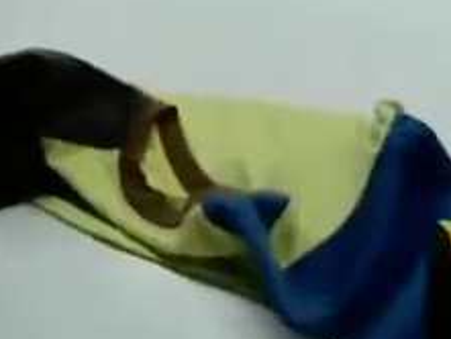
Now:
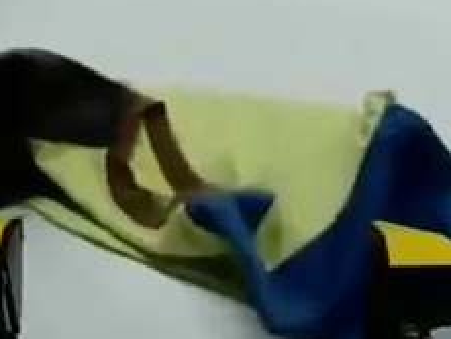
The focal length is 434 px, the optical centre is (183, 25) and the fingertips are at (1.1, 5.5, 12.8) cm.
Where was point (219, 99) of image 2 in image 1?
[230, 104]
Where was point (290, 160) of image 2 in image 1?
[301, 164]
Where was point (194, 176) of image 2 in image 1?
[206, 179]
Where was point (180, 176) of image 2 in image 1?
[193, 179]
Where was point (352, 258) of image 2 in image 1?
[364, 258]
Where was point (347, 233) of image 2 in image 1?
[358, 235]
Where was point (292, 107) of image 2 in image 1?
[301, 114]
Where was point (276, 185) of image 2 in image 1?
[289, 189]
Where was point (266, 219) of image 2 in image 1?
[279, 221]
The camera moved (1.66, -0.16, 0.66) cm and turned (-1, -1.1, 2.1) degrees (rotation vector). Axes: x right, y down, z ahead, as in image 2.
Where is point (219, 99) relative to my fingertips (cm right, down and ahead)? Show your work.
Match in image 1: (230, 104)
Lens distortion: small
Without the rotation = (230, 104) rotated by (1, 1.1, -2.1) degrees = (241, 94)
Parallax in x = 241 - 219 = 22 px
Pixels from centre = 241 - 183 = 58 px
Depth = (focal length × move right - pixels from centre × move ahead) / parallax = (434 × 1.66 - 58 × 0.66) / 22 = (720.44 - 38.28) / 22 = 682.16 / 22 = 31.0 cm
Right of the camera = (x - centre x) × depth / focal length = (219 - 183) × 31.0 / 434 = 2.6 cm
Down from the camera = (y - centre y) × depth / focal length = (99 - 25) × 31.0 / 434 = 5.3 cm
From the fingertips = (right, down, depth) - fingertips = (2.6, 5.3, 31.0) - (1.1, 5.5, 12.8) = (1.5, -0.2, 18.2) cm
Between the fingers? no
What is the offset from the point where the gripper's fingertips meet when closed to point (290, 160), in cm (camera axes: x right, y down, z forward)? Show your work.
Match in image 1: (301, 164)
Lens distortion: too large to triangulate
Depth by eye ≈ 26.4 cm
Right of the camera ≈ 6.9 cm
Down from the camera ≈ 8.7 cm
From the fingertips = (right, down, depth) - fingertips = (6.9, 8.7, 26.4) - (1.1, 5.5, 12.8) = (5.8, 3.2, 13.6) cm
Between the fingers? no
